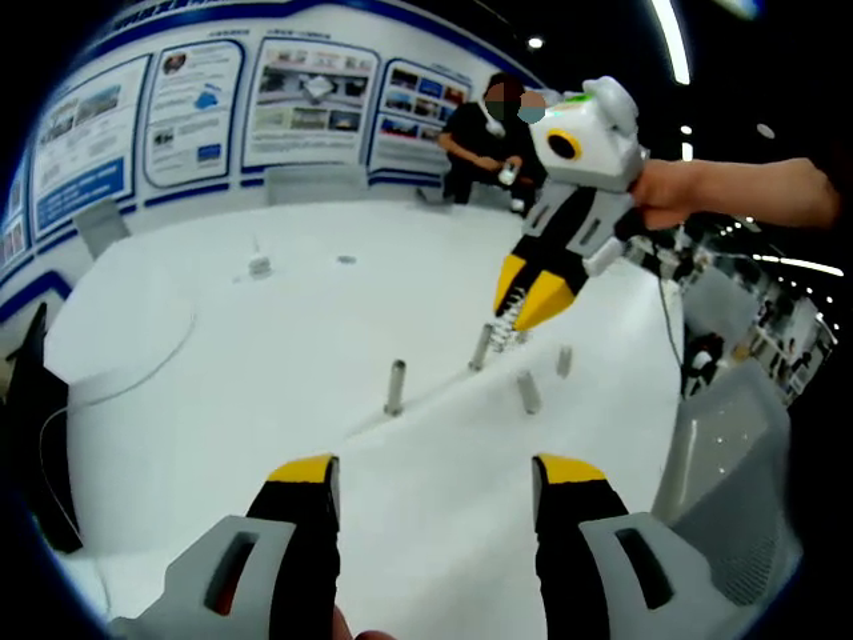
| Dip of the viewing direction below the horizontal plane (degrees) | 32 |
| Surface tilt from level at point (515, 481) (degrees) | 0 |
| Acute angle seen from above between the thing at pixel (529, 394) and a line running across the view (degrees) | 89 |
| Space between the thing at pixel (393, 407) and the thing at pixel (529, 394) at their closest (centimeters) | 13.1 |
